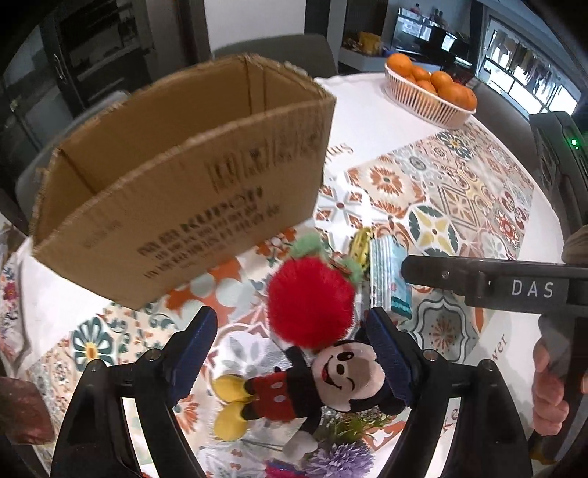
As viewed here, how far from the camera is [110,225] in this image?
0.11 m

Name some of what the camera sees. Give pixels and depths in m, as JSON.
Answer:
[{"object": "cardboard box", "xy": [191, 177], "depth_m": 0.121}]

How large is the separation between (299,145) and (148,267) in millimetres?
154

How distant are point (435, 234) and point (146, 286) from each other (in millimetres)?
342

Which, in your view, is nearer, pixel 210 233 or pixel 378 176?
pixel 210 233

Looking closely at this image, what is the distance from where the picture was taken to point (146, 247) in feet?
0.47

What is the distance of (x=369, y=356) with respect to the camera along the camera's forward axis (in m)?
0.15

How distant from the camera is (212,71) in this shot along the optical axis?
173mm

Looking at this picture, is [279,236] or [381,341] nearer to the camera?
[381,341]

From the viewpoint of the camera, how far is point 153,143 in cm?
20.4

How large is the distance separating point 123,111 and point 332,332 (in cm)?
28.9

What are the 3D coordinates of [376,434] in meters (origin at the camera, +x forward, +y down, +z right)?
(0.158, 0.183, 0.085)

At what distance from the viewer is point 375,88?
451mm

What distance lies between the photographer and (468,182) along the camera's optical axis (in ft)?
1.02

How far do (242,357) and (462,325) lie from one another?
25.5 centimetres

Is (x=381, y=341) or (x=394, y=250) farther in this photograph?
(x=394, y=250)

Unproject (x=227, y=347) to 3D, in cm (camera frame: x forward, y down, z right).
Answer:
(19.6, 9.3, -6.1)

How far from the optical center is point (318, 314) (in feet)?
0.54
